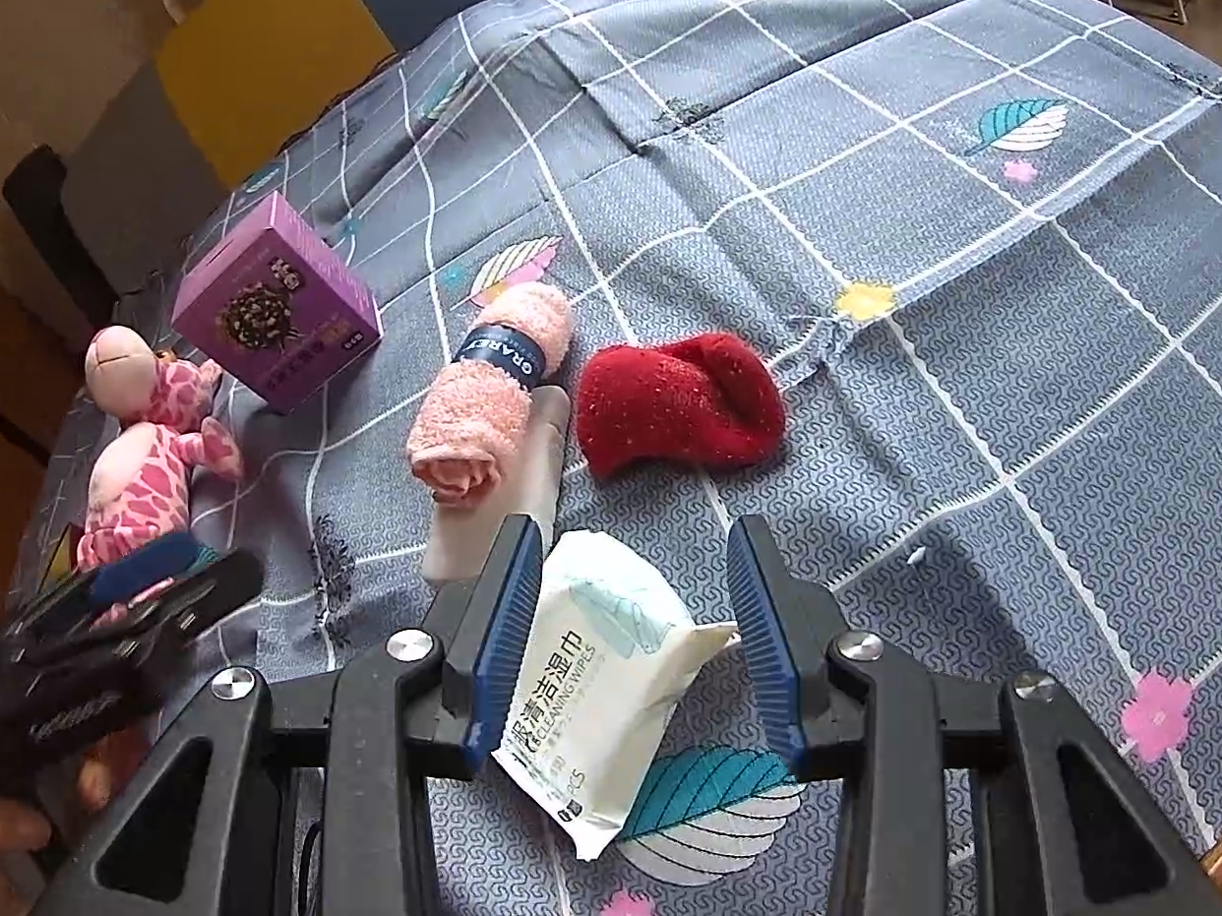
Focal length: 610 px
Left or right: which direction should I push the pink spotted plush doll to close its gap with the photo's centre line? right
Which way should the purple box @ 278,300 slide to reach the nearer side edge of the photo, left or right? left
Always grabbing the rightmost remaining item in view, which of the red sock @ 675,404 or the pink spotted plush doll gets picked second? the pink spotted plush doll
